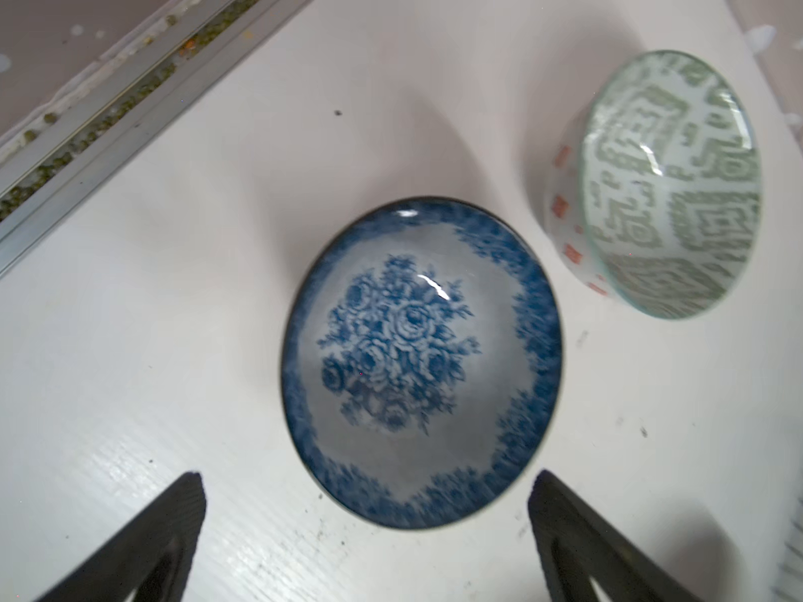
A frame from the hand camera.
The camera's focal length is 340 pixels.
Looking at this image, if the gripper moves 6 cm forward, will the fingertips travel beyond the blue-white bowl at pixel [421, 345]?

no

Taking the grey-green patterned bowl at pixel [669, 182] as the fixed target, in which direction, right or left, must the blue-white bowl at pixel [421, 345] travel within the frame?

right

Considering only the image's vertical axis, to reach the grey-green patterned bowl at pixel [669, 182], which way does the blue-white bowl at pixel [421, 345] need to move?

up

Say the robot moves its gripper 30 cm forward in the direction it's pointing. Would the fingertips end up short of where they'd be level with the grey-green patterned bowl at pixel [669, 182]?

no

